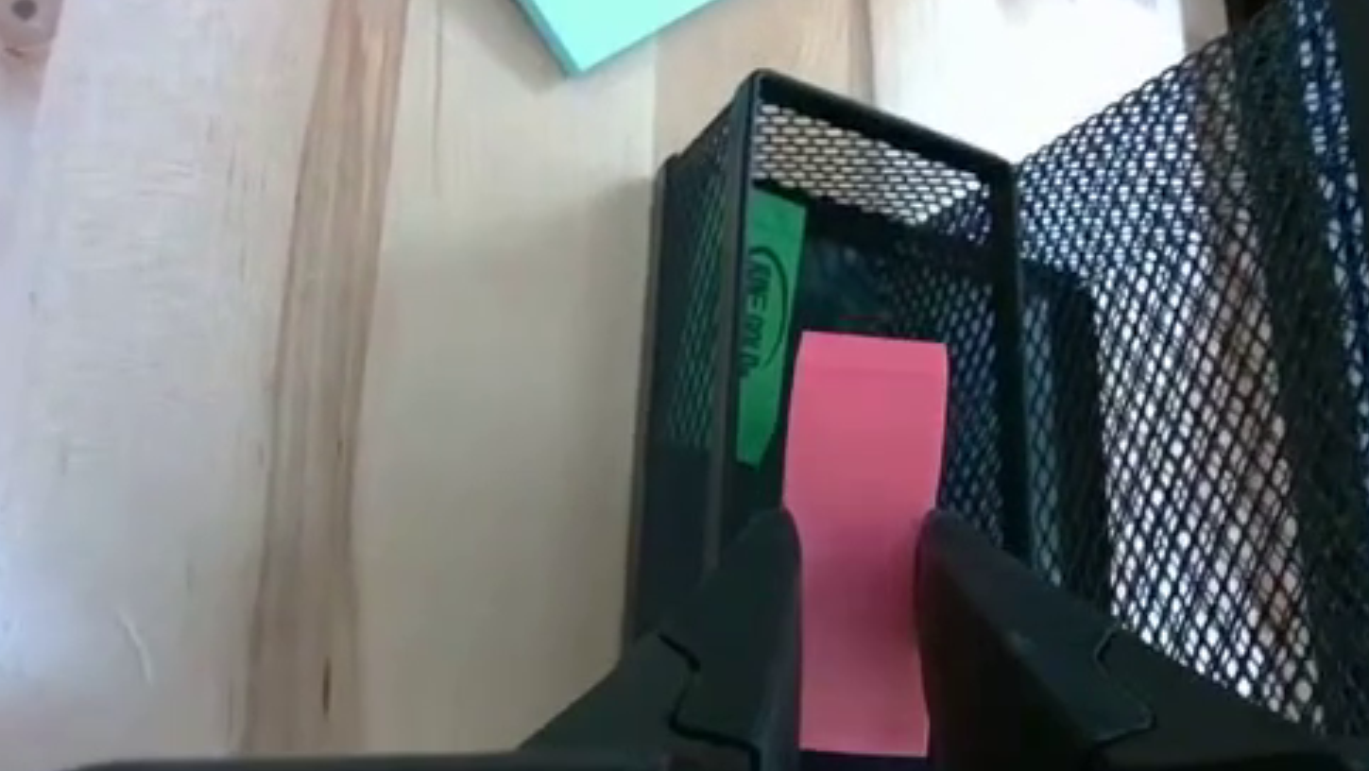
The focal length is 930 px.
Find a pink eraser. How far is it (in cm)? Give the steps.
Location: (865, 412)
Edges: (848, 753), (871, 340)
Size in pixels = √((871 − 848)² + (753 − 340)²) = 414 px
True size ≈ 4.7 cm
Distance from the camera = focal length × true size ÷ size in pixels = 930 × 4.7 ÷ 414 = 10.6 cm
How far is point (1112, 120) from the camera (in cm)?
14.2
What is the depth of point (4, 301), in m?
0.117
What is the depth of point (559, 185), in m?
0.159
